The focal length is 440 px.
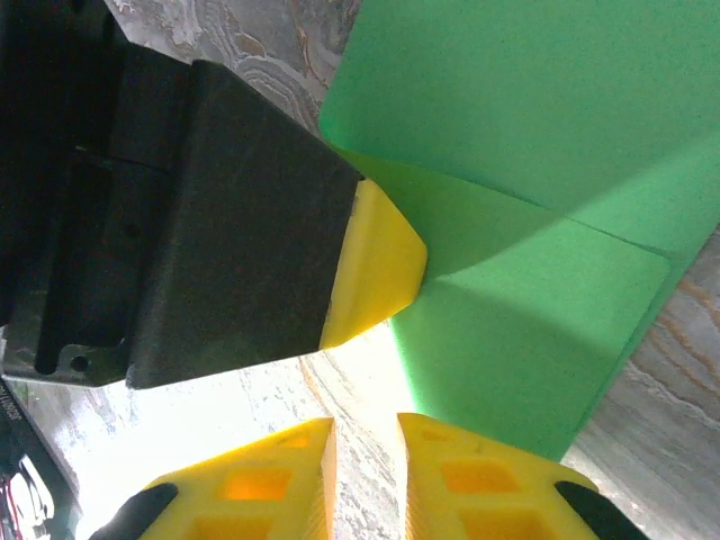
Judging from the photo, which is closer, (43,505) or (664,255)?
(664,255)

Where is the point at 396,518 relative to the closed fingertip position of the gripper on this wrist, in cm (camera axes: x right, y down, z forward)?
(0.9, 3.9, 3.8)

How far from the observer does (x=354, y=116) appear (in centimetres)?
12.7

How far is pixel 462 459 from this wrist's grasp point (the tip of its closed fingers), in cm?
2.7

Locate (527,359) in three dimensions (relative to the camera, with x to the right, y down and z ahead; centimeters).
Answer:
(3.9, 2.1, 10.4)

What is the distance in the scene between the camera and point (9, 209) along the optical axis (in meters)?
0.063

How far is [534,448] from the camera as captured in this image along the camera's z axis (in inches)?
4.14

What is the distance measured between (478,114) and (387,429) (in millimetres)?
91

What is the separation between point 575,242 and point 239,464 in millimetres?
81

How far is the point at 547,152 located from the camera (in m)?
0.098

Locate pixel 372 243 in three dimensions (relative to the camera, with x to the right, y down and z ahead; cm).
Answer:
(0.2, -0.5, 8.9)

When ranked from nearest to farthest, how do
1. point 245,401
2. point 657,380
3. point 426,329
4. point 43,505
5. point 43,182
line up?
point 43,182 < point 657,380 < point 426,329 < point 245,401 < point 43,505

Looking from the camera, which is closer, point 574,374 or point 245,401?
point 574,374

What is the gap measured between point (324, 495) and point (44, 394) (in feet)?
0.972

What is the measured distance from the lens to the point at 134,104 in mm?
74

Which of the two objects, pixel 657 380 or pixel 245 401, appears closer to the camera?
pixel 657 380

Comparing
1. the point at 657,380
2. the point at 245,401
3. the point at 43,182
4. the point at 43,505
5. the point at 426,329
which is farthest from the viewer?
the point at 43,505

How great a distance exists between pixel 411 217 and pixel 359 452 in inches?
2.95

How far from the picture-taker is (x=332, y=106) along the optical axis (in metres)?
0.131

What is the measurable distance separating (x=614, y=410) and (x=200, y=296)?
89mm

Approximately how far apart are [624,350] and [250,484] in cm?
7.9

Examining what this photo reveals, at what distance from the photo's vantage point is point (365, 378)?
0.133 meters

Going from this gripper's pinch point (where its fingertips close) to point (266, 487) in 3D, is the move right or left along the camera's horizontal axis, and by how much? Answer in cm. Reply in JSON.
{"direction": "left", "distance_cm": 1.7}

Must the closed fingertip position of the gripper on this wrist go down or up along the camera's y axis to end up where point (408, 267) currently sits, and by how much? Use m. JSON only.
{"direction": "up", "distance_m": 0.036}

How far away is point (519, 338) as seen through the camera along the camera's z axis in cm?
10.5

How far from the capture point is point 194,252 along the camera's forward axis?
0.075 meters

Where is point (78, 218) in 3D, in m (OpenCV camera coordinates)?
(-0.049, -0.009, 0.075)
